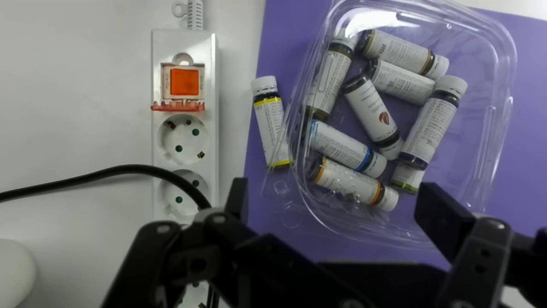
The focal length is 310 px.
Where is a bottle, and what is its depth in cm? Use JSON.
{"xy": [437, 111], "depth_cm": 25.0}
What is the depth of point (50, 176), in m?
0.27
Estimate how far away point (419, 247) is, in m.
0.30
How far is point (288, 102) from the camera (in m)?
0.28
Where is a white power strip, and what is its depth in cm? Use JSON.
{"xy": [185, 67], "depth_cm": 24.3}
